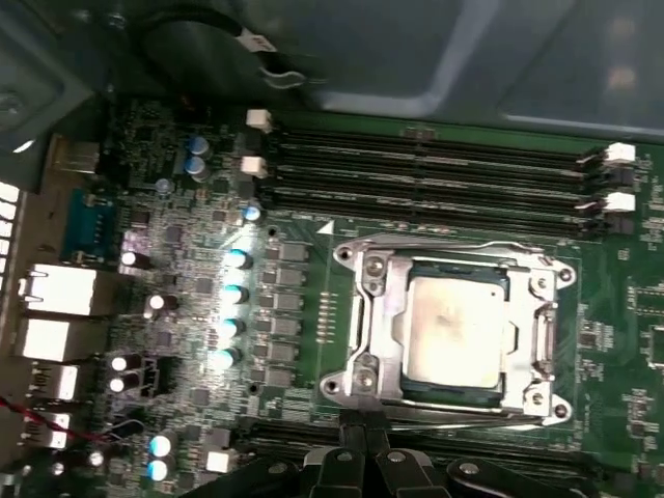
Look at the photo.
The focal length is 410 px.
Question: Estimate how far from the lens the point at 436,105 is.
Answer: 17.4 cm

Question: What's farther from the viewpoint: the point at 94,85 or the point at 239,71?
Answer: The point at 239,71

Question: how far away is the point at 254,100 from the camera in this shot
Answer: 18.2 cm

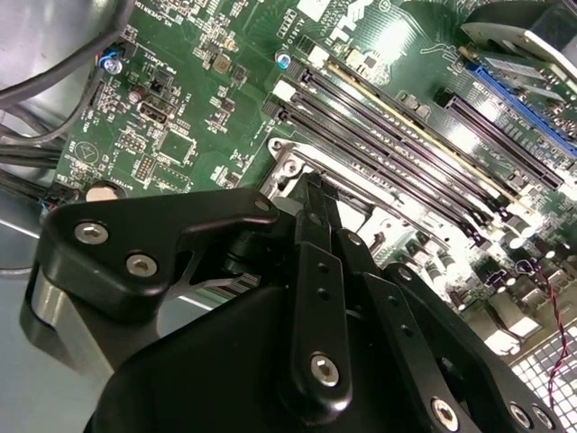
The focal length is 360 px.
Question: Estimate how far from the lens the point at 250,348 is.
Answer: 7.1 cm

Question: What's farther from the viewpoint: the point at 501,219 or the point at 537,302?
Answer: The point at 537,302

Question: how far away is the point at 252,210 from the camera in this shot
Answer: 11.0 cm

